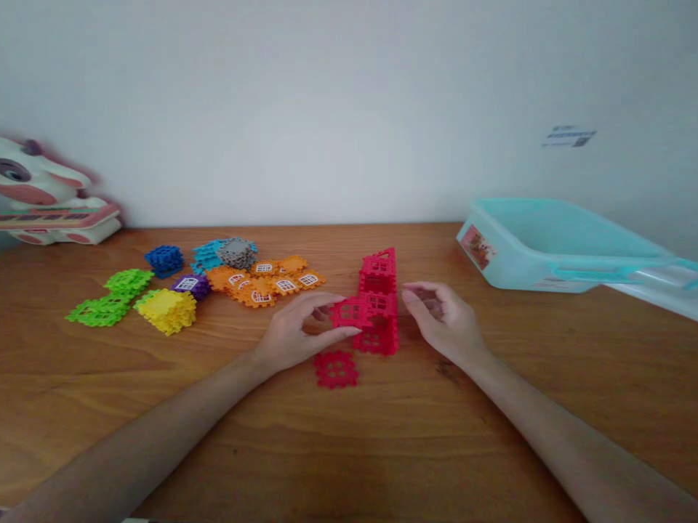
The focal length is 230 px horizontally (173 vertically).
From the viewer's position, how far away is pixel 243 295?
1.216 ft

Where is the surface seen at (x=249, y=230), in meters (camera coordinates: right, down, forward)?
(-0.269, -0.110, 0.566)

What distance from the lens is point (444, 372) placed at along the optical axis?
328 mm

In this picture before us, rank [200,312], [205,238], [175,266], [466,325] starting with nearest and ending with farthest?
[466,325] < [200,312] < [175,266] < [205,238]

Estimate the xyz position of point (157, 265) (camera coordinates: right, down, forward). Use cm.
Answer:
(-38.9, 1.2, 39.2)

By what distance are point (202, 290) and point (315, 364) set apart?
242mm

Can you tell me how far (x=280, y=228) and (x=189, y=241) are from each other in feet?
0.780

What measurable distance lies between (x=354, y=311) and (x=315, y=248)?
0.263 metres

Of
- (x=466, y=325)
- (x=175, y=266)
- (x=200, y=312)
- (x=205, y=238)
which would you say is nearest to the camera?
(x=466, y=325)

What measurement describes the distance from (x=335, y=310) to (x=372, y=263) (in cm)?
15.3

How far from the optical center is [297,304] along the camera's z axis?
273 mm

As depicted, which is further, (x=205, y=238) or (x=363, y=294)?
(x=205, y=238)

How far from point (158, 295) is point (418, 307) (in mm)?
376

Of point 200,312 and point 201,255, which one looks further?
point 201,255

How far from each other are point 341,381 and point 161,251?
44.4 cm

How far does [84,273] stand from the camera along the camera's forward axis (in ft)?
1.321

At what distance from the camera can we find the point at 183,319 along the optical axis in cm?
30.3

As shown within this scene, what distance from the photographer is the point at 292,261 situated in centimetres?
46.8

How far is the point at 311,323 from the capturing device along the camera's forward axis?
0.325 m

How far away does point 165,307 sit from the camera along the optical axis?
28.4 cm

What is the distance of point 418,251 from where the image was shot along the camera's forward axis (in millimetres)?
545

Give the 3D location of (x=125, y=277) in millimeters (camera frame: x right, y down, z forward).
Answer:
(-418, 42, 349)
